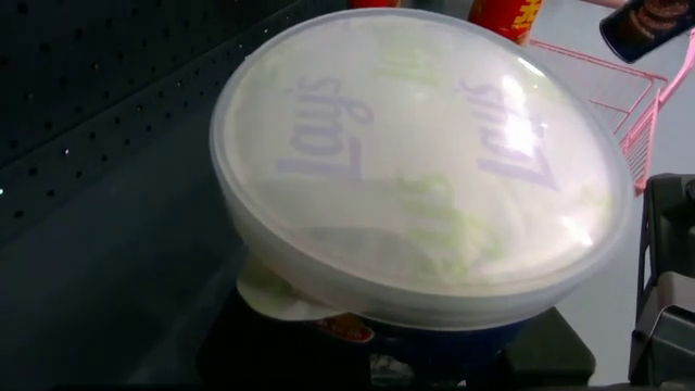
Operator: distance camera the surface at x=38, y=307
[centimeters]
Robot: 24.9 centimeters from the camera.
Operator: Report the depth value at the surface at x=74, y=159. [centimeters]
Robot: Its depth is about 30.1 centimeters.
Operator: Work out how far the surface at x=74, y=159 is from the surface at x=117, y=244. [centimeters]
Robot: It comes to 8.5 centimeters.
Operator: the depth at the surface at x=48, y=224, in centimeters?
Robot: I'd estimate 29.2 centimeters.
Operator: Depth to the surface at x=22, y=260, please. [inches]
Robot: The depth is 10.7 inches.
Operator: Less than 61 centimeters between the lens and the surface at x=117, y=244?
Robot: yes
